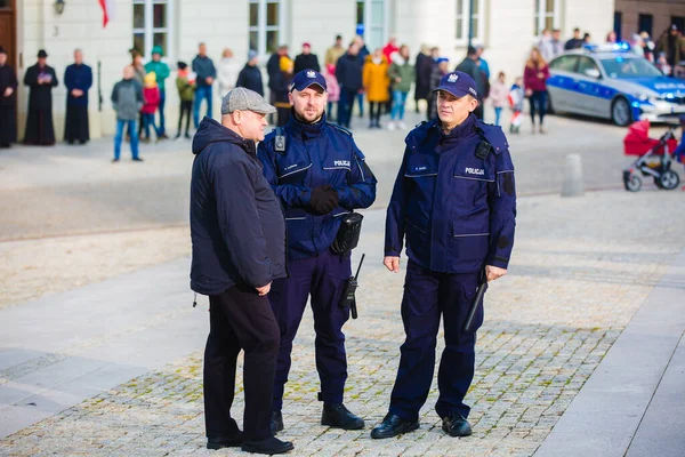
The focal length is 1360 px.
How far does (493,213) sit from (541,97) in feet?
68.7

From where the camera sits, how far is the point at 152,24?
27.1 meters

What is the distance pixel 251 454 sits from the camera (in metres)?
6.95

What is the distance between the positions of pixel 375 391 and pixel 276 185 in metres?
1.66

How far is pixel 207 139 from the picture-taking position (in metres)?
6.76

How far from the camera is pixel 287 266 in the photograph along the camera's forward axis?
7219mm

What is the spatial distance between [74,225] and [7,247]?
5.25 ft

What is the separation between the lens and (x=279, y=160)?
24.3 ft

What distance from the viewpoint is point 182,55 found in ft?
89.9

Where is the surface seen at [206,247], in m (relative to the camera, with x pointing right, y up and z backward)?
(-0.68, -0.09, -6.77)

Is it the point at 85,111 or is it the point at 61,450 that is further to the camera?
the point at 85,111

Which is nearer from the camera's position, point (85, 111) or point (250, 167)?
point (250, 167)

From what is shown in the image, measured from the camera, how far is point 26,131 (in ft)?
79.6

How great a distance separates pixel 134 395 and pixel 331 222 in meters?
1.90

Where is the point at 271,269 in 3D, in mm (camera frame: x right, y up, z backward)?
(-355, -202, -6793)

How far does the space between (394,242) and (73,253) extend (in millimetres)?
7258

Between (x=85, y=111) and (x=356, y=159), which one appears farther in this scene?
(x=85, y=111)

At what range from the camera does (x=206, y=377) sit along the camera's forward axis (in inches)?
277

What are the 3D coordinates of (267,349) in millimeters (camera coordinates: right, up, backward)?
(-377, -607, -6875)

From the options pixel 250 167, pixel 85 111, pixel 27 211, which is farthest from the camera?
pixel 85 111

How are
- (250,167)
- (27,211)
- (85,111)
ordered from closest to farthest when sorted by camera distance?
(250,167) < (27,211) < (85,111)

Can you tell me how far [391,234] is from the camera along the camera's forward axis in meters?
7.43

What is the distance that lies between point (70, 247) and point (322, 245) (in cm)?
759
